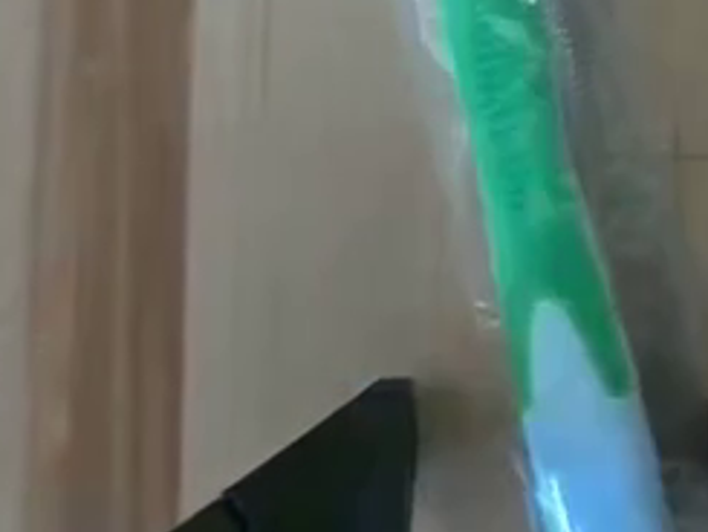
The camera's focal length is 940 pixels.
Report the depth value at the green toothbrush near x=515, y=212.
9.9 cm
I'd like the distance from the camera to the surface at x=377, y=203.
10.5 cm
How far is the surface at x=163, y=226 from me, looking through this camera?
10.8 cm
need distance the green toothbrush near x=515, y=212 to the surface at x=53, y=267
5.2 cm
How far away does the surface at x=559, y=495 sit from the point where this was shot?
10.1 cm
Quick one: depth of the surface at x=206, y=354?
10.8 cm
